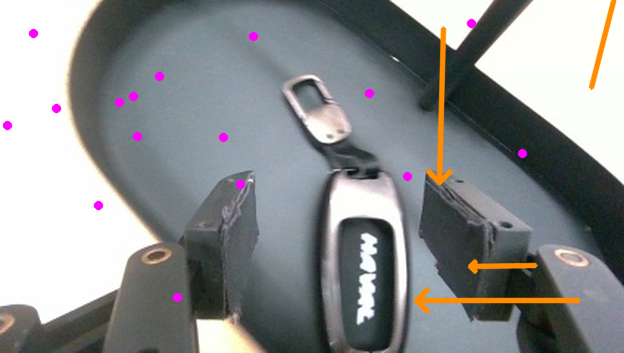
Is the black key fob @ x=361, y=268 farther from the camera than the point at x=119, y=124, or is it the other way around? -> the point at x=119, y=124
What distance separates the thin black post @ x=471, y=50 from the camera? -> 5.3 inches
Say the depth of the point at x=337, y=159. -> 6.3 inches
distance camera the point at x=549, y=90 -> 7.4 inches
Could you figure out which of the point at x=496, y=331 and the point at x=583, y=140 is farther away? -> the point at x=583, y=140
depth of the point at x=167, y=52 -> 6.9 inches
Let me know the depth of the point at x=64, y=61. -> 6.7 inches
